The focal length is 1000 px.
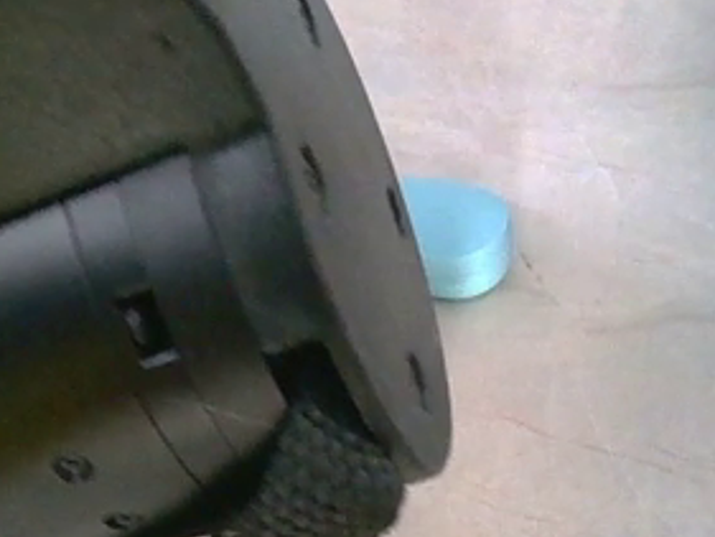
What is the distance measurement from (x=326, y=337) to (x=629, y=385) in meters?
0.263

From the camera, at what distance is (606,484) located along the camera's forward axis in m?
0.305

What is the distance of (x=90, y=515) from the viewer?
0.095 meters

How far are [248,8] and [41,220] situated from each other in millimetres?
24

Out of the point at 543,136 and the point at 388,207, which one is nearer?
the point at 388,207

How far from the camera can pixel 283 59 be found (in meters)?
0.089

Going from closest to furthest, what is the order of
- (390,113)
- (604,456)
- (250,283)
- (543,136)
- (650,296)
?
(250,283) → (604,456) → (650,296) → (543,136) → (390,113)

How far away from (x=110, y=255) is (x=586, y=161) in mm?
353

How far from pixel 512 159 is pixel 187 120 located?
0.358 m

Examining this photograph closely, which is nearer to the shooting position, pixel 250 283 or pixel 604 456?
pixel 250 283

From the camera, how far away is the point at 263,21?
0.282 ft

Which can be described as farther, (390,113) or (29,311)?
(390,113)

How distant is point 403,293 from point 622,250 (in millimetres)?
284

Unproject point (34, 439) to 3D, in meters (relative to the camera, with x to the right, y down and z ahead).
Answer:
(-0.030, 0.016, 0.089)

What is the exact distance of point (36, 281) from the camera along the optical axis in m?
0.085

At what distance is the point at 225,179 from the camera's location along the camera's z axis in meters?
0.082

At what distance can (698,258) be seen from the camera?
365 mm

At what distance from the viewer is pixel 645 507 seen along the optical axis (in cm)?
29.6

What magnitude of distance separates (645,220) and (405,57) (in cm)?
16.7

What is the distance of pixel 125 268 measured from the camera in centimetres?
8.4

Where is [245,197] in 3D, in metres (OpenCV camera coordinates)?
(-0.009, -0.006, 0.082)

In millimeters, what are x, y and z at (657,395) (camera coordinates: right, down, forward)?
(94, 41, 325)

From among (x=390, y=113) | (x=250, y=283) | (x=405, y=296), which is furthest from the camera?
(x=390, y=113)
